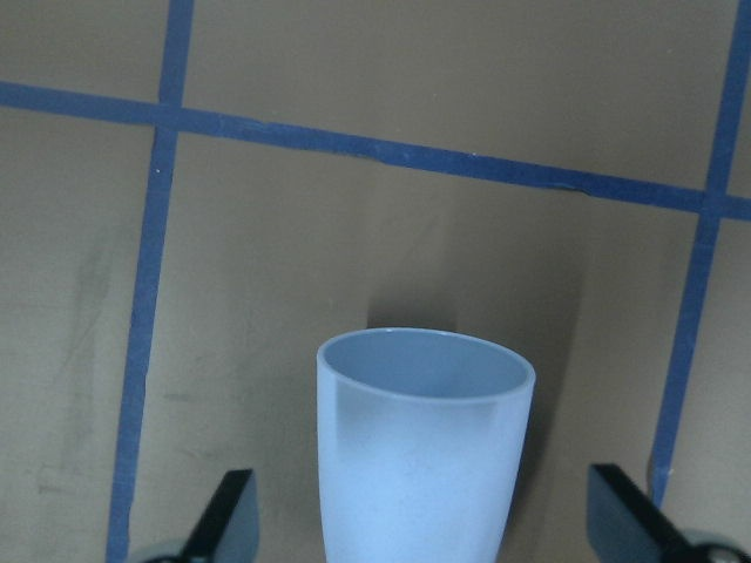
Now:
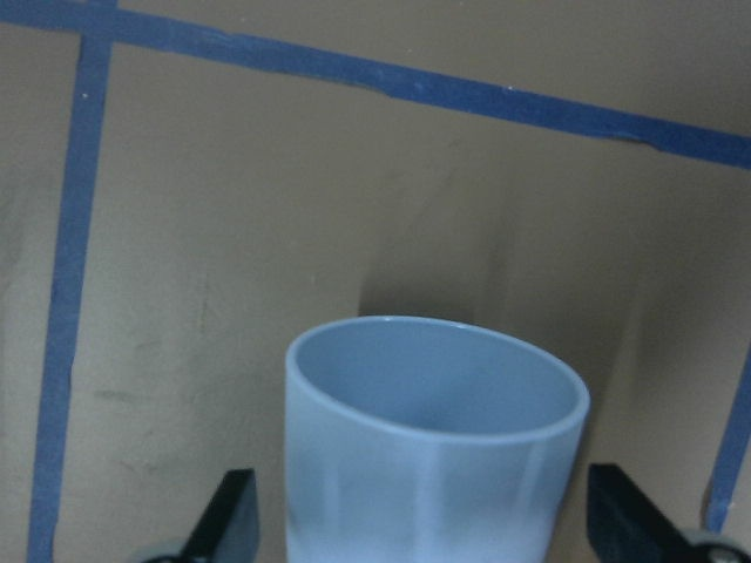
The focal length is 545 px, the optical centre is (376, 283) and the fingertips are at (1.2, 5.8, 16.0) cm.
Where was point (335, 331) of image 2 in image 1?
[350, 339]
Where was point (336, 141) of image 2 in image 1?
[346, 198]
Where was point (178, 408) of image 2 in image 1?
[229, 406]
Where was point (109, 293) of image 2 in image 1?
[175, 318]
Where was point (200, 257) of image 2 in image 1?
[245, 288]
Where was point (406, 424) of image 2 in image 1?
[406, 393]
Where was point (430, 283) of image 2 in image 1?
[420, 302]
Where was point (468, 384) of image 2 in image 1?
[452, 377]
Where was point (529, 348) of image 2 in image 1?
[497, 349]
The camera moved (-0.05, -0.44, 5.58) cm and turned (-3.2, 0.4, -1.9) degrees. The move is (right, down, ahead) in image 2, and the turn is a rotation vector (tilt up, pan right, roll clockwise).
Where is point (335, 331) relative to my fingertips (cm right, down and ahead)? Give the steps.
In image 1: (350, 339)
Lens distortion: small
With the camera's turn undone = (350, 339) rotated by (3.2, -0.4, 1.9) degrees = (345, 307)
Parallax in y = 307 - 331 = -24 px
Pixels from centre = 307 - 283 = 24 px
Depth = (focal length * move down - pixels from centre * move ahead) / parallax = (545 * (-0.44) - 24 * 5.58) / (-24) = (-239.8 - 133.92) / (-24) = -373.72 / (-24) = 15.6 cm
Right of the camera = (x - centre x) * depth / focal length = (335 - 376) * 15.6 / 545 = -1.2 cm
Down from the camera = (y - centre y) * depth / focal length = (331 - 283) * 15.6 / 545 = 1.4 cm
From the fingertips = (right, down, depth) - fingertips = (-1.2, 1.4, 15.6) - (1.2, 5.8, 16.0) = (-2.4, -4.4, -0.4) cm
Between the fingers? no
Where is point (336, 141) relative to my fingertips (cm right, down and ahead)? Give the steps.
In image 1: (346, 198)
Lens distortion: small
With the camera's turn undone = (346, 198) rotated by (3.2, -0.4, 1.9) degrees = (345, 165)
Parallax in y = 165 - 141 = 24 px
Pixels from centre = 165 - 283 = -118 px
Depth = (focal length * move down - pixels from centre * move ahead) / parallax = (545 * (-0.44) - (-118) * 5.58) / 24 = (-239.8 - (-658.44)) / 24 = 418.64 / 24 = 17.4 cm
Right of the camera = (x - centre x) * depth / focal length = (336 - 376) * 17.4 / 545 = -1.3 cm
Down from the camera = (y - centre y) * depth / focal length = (141 - 283) * 17.4 / 545 = -4.5 cm
From the fingertips = (right, down, depth) - fingertips = (-1.3, -4.5, 17.4) - (1.2, 5.8, 16.0) = (-2.5, -10.3, 1.4) cm
Between the fingers? no
